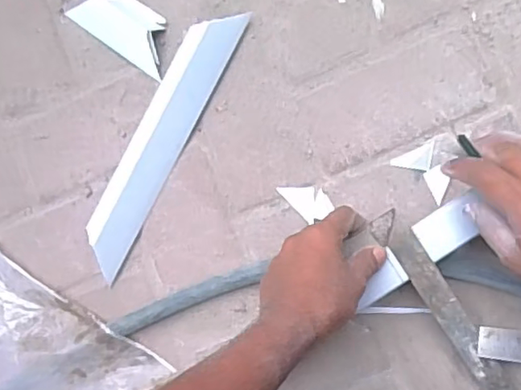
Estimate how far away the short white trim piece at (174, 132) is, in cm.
65.4
